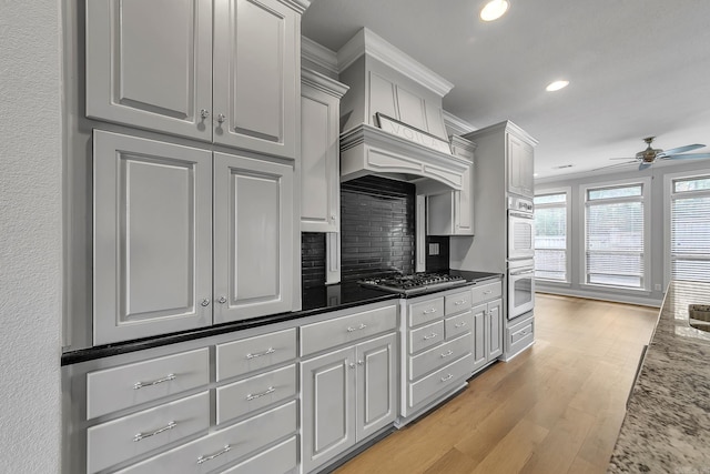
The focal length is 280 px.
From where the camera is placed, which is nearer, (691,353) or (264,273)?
(691,353)

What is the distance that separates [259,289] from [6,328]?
2.50 ft

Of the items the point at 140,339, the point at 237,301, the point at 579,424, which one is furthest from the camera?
the point at 579,424

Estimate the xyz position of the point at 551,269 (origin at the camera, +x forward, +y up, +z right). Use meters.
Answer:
(6.71, -0.76, 4.67)

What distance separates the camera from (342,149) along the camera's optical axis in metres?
2.05

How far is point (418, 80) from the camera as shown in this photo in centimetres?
247

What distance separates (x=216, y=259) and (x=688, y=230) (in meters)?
7.74

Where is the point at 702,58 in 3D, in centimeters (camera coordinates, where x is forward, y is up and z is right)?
(227, 143, 279)

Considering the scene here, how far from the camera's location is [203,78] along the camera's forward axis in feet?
3.95

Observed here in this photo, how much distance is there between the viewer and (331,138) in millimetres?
1899

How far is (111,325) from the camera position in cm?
101

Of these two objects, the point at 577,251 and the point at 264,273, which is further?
the point at 577,251

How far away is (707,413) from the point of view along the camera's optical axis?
1.87ft

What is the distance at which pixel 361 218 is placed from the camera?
256 centimetres

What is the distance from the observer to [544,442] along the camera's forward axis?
1855mm

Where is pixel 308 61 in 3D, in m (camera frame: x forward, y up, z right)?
(2.21, 1.37, -0.36)

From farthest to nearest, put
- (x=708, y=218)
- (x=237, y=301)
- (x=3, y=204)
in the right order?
(x=708, y=218), (x=237, y=301), (x=3, y=204)

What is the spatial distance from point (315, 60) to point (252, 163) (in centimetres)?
139

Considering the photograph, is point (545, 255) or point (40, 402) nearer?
point (40, 402)

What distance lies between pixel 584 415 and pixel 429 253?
1.81m

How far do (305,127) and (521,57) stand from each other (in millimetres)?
1885

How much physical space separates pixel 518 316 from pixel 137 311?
3485 mm

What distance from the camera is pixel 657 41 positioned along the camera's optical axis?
209 cm
